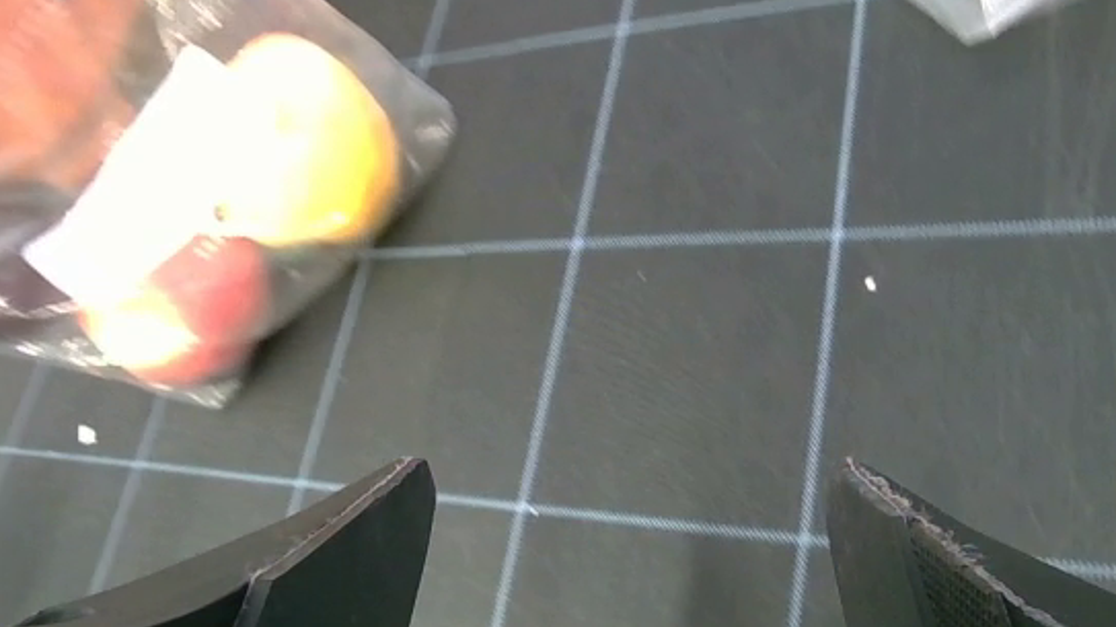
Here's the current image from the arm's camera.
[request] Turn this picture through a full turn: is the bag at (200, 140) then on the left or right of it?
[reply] left
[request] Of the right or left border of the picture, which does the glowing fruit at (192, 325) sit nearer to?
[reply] left
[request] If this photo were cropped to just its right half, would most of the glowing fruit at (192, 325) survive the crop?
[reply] no
